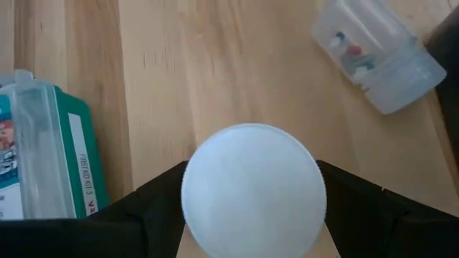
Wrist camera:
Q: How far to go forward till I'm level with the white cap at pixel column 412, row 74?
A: 0.011 meters
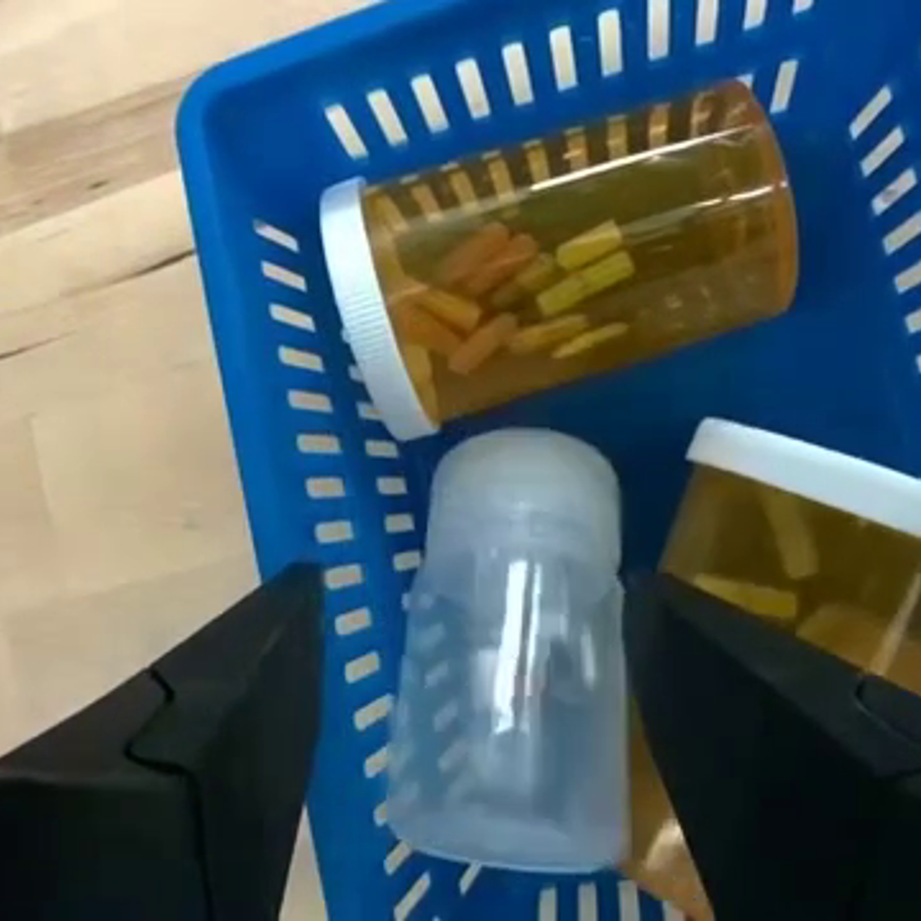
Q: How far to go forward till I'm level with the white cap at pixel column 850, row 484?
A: 0.011 meters
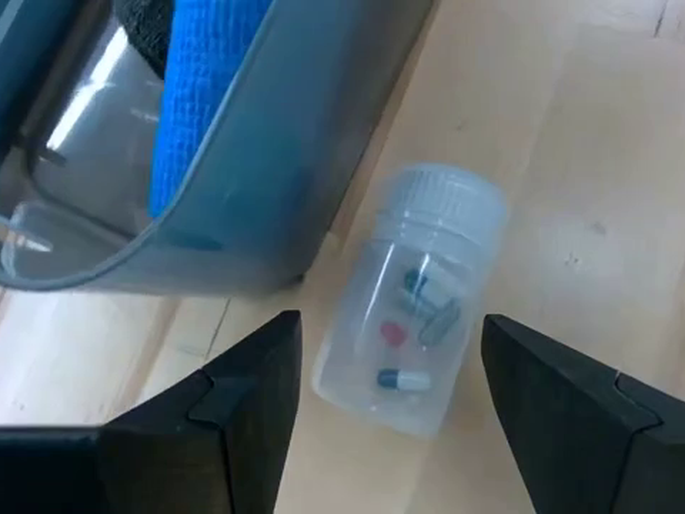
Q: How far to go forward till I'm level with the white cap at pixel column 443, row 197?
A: 0.016 meters
